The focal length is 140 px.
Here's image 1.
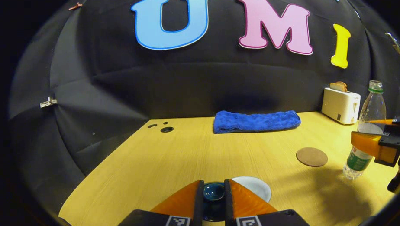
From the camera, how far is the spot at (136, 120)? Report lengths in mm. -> 634 millimetres
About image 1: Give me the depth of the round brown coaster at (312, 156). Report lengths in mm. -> 255 millimetres
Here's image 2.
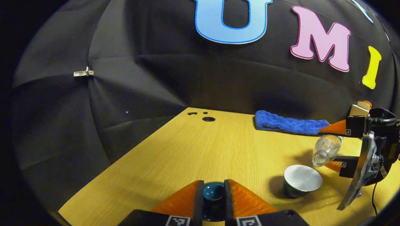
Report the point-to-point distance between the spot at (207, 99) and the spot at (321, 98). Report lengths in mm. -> 557 millimetres
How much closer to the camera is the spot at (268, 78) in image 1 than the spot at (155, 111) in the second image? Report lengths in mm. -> 156 millimetres
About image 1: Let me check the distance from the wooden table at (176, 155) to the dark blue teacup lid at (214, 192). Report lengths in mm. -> 269 millimetres
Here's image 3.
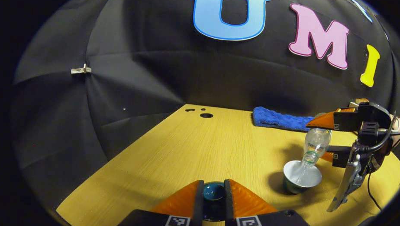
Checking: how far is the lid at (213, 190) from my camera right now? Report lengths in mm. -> 115 millimetres
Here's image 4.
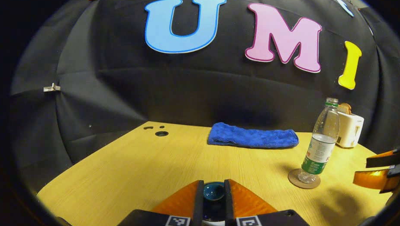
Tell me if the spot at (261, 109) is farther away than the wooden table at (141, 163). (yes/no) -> Yes
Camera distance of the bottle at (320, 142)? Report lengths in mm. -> 195 millimetres
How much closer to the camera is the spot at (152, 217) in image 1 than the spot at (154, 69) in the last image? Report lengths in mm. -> 457 millimetres
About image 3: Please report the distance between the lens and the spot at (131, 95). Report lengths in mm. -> 588 millimetres
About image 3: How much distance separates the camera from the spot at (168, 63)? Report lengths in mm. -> 571 millimetres
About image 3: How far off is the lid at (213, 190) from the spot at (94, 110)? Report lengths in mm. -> 602 millimetres
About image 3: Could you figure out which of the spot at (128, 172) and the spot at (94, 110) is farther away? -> The spot at (94, 110)
